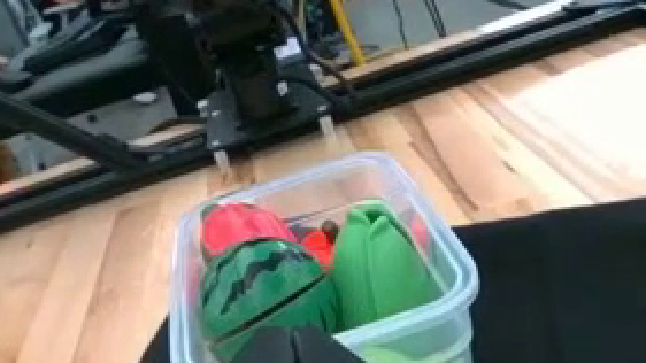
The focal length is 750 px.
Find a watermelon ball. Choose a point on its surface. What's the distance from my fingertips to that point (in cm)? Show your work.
Where the fingertips would meet: at (299, 355), depth ≈ 10.9 cm
Watermelon ball: at (265, 283), depth ≈ 30.5 cm
Forward = object depth − fingertip depth = 30.5 − 10.9 = 19.6 cm
Right of the fingertips ≈ 0.5 cm
Down from the fingertips ≈ 0.4 cm
Straight-line distance = √(forward² + right² + down²) = √(19.6² + 0.5² + 0.4²) = 19.6 cm
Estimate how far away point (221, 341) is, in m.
0.308
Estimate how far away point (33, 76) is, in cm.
117.7
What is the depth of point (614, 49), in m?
0.670
